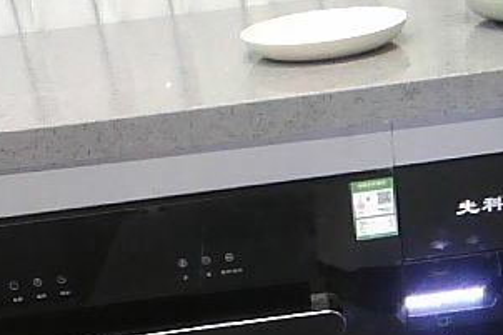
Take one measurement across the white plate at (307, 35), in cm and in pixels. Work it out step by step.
Physical size: about 17.1 cm
Edge pixels: (246, 42), (400, 26)
Size in the image = sqrt((400 - 246)^2 + (42 - 26)^2) = 155 px
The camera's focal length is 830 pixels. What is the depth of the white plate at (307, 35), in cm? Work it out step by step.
Depth = focal length * physical size / size in the image = 830 * 17.1 / 155 = 91.6 cm
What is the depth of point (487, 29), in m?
0.96
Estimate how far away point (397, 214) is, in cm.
85.7
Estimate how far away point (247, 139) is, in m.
0.81
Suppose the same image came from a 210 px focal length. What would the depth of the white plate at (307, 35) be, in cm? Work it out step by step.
Depth = focal length * physical size / size in the image = 210 * 17.1 / 155 = 23.2 cm
